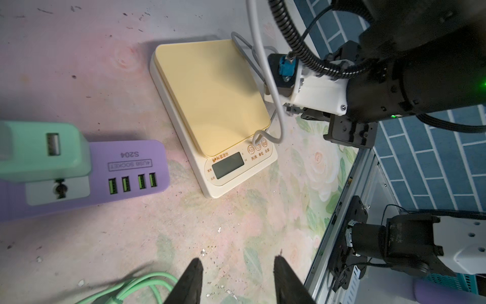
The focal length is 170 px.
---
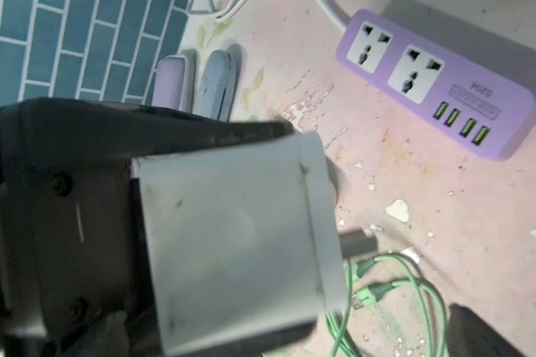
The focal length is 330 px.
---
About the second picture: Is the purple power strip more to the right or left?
right
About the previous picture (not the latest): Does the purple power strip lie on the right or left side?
left
